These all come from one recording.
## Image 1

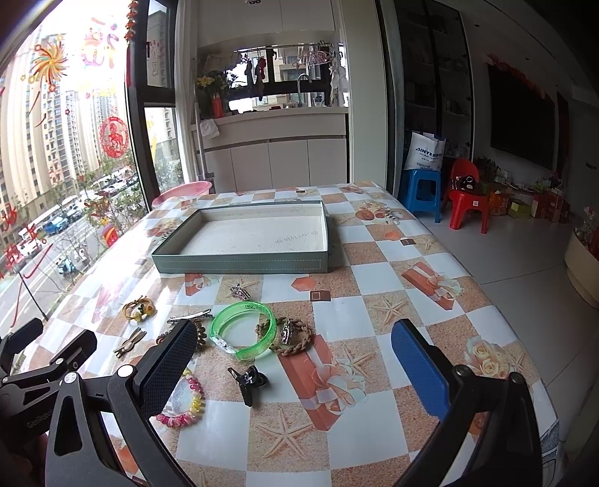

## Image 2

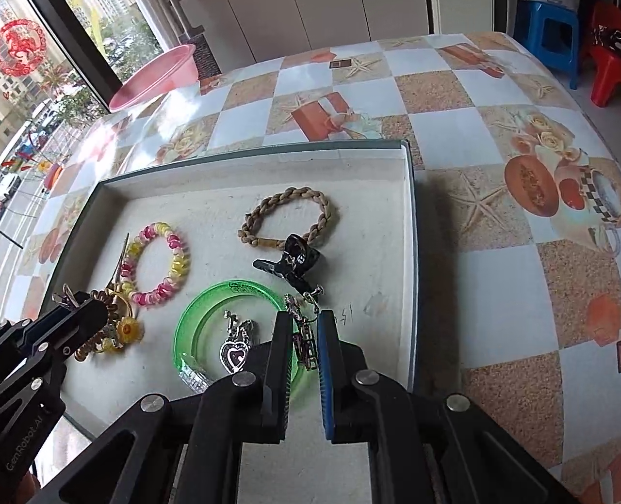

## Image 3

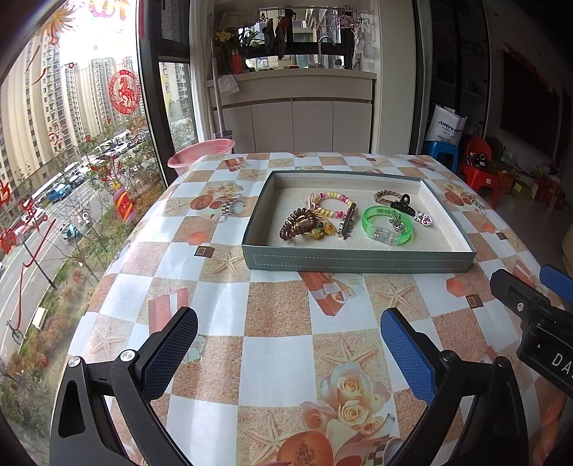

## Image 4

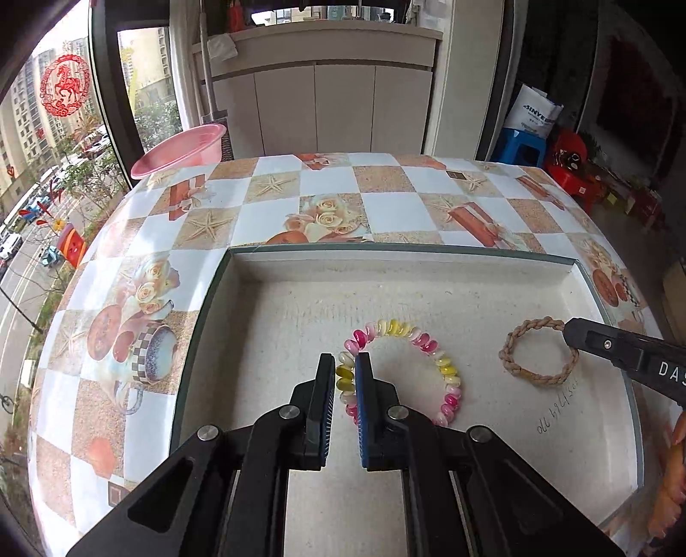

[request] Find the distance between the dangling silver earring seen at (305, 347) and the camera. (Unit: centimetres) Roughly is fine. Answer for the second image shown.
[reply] roughly 13 centimeters
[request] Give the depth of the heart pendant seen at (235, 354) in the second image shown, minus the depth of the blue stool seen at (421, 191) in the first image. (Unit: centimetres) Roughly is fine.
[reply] -148 centimeters
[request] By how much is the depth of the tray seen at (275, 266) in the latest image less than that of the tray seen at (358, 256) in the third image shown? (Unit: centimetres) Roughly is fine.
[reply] 4 centimeters
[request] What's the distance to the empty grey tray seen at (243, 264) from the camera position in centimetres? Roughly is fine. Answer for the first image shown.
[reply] roughly 33 centimeters
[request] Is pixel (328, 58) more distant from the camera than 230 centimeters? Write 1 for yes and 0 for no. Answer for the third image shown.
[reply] 0
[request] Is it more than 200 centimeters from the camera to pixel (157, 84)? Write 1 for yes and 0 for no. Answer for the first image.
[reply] 0
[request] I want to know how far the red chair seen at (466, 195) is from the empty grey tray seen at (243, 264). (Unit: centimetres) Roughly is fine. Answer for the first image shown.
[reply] roughly 185 centimeters
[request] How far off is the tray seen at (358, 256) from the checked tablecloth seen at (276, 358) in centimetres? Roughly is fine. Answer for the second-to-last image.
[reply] roughly 13 centimeters
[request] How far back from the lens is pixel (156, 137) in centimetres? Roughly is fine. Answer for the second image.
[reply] roughly 32 centimeters
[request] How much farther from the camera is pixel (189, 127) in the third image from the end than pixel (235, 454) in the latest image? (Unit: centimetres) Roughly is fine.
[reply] 24 centimeters
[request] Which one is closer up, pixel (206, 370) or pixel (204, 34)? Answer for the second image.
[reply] pixel (206, 370)
